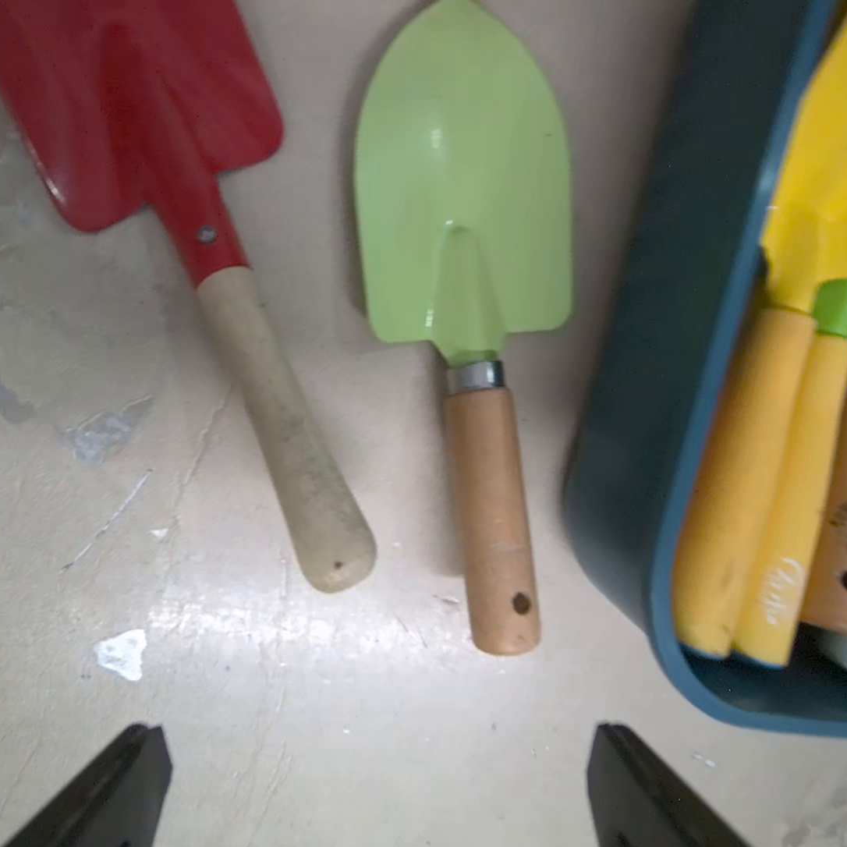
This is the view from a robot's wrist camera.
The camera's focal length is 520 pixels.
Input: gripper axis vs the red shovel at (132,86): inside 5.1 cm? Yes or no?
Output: No
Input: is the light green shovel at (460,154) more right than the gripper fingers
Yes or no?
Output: Yes
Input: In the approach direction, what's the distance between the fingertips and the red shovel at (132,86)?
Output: 102 mm
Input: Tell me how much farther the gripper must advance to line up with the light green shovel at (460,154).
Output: 125 mm
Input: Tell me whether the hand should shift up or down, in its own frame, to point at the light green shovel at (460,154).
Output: Up
